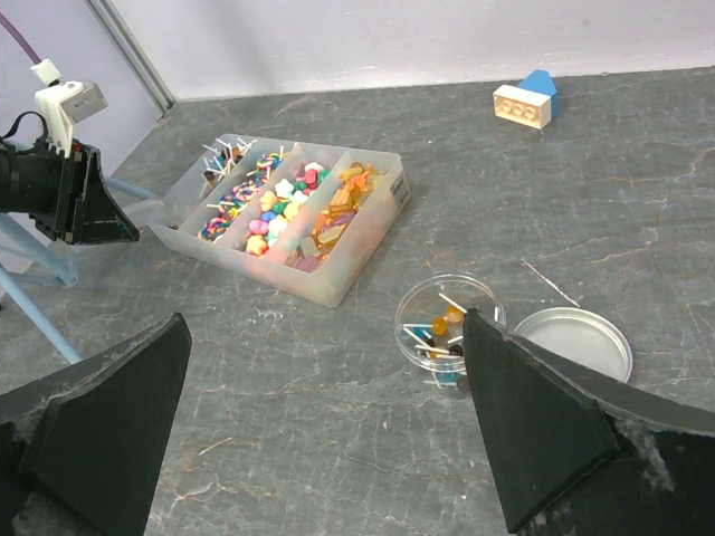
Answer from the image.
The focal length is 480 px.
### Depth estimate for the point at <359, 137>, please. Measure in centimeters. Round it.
roughly 65 cm

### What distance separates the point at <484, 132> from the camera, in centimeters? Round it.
roughly 58 cm

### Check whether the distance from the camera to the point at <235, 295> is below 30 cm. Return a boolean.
false

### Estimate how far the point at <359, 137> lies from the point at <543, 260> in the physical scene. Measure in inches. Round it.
roughly 12 in

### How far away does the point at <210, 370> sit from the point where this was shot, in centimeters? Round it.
roughly 48 cm

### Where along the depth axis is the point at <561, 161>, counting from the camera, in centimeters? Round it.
roughly 51 cm

